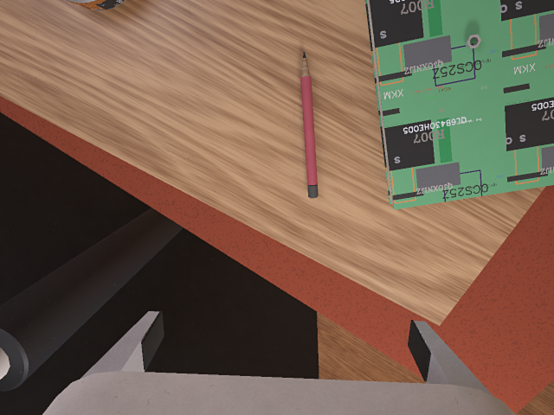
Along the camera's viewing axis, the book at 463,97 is 31.3 centimeters out.
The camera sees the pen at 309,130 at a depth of 34.2 centimeters.
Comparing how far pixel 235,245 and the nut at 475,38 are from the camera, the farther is pixel 235,245.
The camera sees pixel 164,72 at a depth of 34.9 centimeters.
